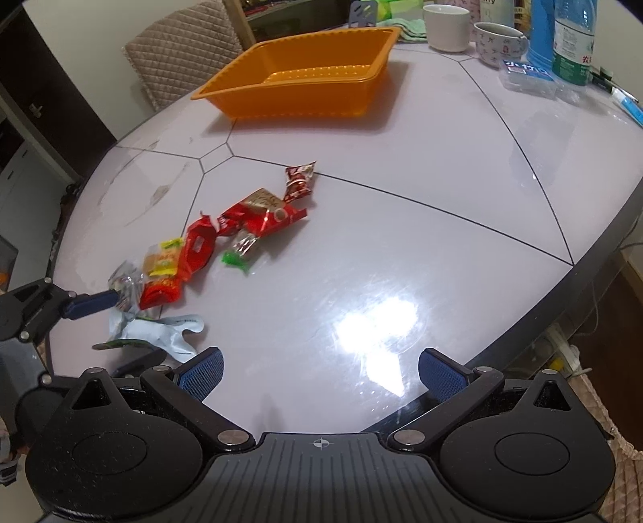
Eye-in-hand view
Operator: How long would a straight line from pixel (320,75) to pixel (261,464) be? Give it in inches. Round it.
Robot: Roughly 21 in in a straight line.
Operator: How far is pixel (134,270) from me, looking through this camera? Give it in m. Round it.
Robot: About 0.29 m from the camera.
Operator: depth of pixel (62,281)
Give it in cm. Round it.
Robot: Around 36 cm.
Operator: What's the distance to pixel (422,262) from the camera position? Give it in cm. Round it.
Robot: That's 23 cm.
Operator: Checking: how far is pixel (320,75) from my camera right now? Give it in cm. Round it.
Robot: The camera is 42 cm from pixel (320,75).
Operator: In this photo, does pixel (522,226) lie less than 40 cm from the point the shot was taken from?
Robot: Yes.
